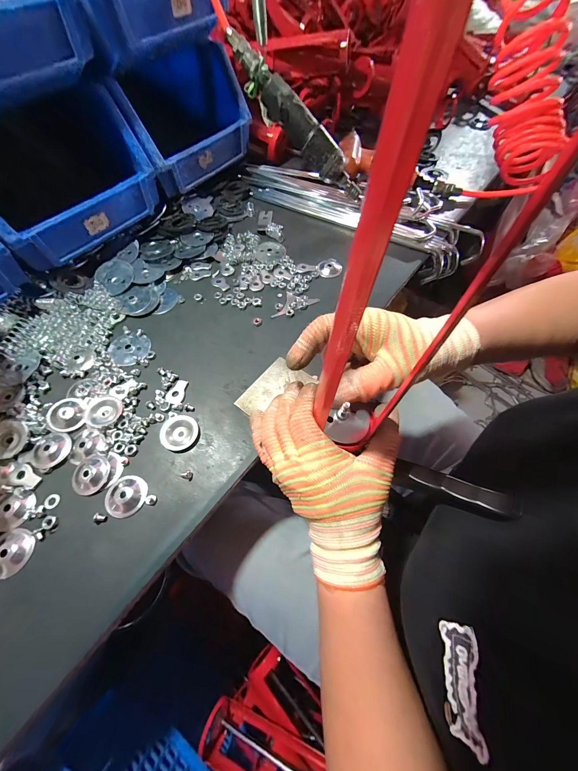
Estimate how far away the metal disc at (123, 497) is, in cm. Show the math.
Opposite edges: (104, 497), (146, 497)
Actual span across the view ≈ 3.6 cm
Span in the image = 146 - 104 = 42 px
Focal length ≈ 280 px
Distance from the camera = focal length * actual span / span in the image = 280 * 3.6 / 42 = 24.0 cm
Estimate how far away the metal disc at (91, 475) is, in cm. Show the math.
Opposite edges: (91, 455), (91, 495)
Actual span across the view ≈ 3.6 cm
Span in the image = 495 - 455 = 40 px
Distance from the camera = focal length * actual span / span in the image = 280 * 3.6 / 40 = 25.2 cm
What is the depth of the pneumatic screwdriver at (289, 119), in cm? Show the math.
Opposite edges: (225, 39), (359, 198)
Actual span across the view ≈ 28.4 cm
Span in the image = sqrt((359 - 225)^2 + (198 - 39)^2) = 208 px
Distance from the camera = focal length * actual span / span in the image = 280 * 28.4 / 208 = 38.2 cm
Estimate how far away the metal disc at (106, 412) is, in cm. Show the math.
Opposite edges: (85, 411), (122, 411)
Actual span across the view ≈ 3.7 cm
Span in the image = 122 - 85 = 37 px
Distance from the camera = focal length * actual span / span in the image = 280 * 3.7 / 37 = 28.0 cm
